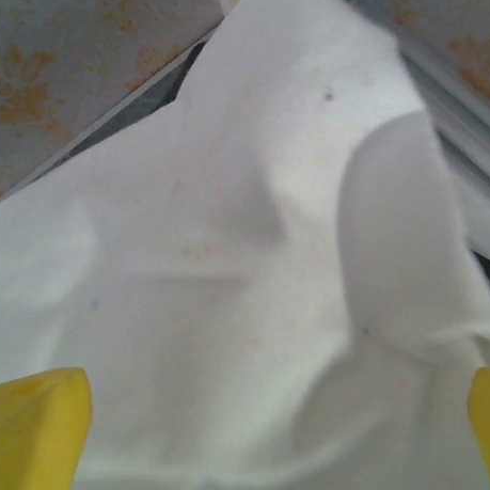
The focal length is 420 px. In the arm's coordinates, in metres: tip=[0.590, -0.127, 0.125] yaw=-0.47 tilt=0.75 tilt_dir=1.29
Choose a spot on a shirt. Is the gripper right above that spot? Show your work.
Shirt: pixel (254, 246)
Where the gripper would land: (299, 378)
Offset right in the picture ≈ -0.012 m
Offset up in the picture ≈ 0.040 m
Picture right, in the arm's axes = (cos(yaw), sin(yaw)) = (cos(-0.47), sin(-0.47)) = (0.892, -0.453)
Picture up, in the arm's axes = (-sin(yaw), cos(yaw)) = (0.453, 0.892)
Move = offset right × picture right + offset up × picture up = -0.012 × (0.892, -0.453) + 0.040 × (0.453, 0.892) = (0.007, 0.041) m
Target = tip + move = (0.590, -0.127) + (0.007, 0.041) = (0.597, -0.086) m
Distance to move = √(0.007² + 0.041²) = 0.042 m
Lined up (within 0.02 m)? 0.042 ≥ 0.02, so no
